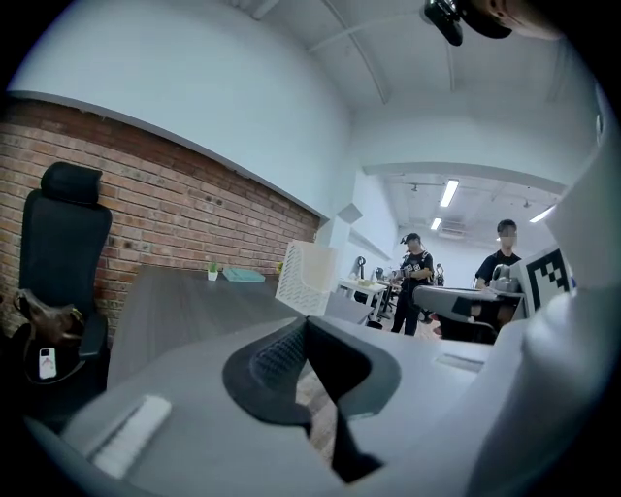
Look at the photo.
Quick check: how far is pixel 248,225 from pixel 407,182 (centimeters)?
363.3 cm
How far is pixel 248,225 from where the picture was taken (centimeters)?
100.7 cm
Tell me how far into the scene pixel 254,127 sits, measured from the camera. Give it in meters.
0.745 m
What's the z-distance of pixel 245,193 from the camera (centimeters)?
93.7 cm
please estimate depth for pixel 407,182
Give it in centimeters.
292.5 cm
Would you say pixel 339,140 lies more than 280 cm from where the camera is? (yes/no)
no
